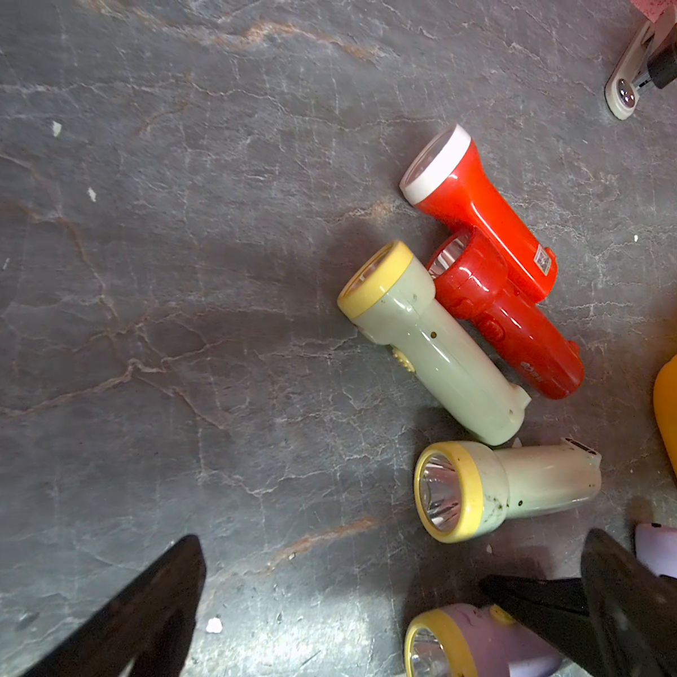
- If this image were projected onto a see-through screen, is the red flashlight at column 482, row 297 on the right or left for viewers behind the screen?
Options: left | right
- left
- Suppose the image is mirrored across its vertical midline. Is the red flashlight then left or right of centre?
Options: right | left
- left
